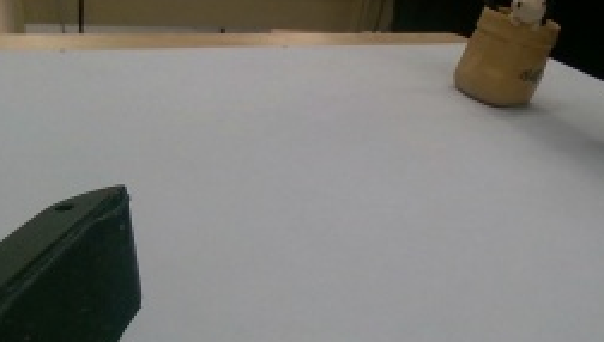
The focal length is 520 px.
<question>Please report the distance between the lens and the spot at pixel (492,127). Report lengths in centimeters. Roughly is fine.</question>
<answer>42 cm</answer>
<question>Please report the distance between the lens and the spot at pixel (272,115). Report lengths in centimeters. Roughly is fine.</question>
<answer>36 cm</answer>
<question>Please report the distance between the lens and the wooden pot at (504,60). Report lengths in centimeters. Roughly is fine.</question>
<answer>45 cm</answer>
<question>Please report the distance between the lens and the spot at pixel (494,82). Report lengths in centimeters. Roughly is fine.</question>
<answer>46 cm</answer>
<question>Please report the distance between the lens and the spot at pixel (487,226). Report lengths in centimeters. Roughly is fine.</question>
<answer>29 cm</answer>
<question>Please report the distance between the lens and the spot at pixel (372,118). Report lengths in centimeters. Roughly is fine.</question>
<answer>39 cm</answer>
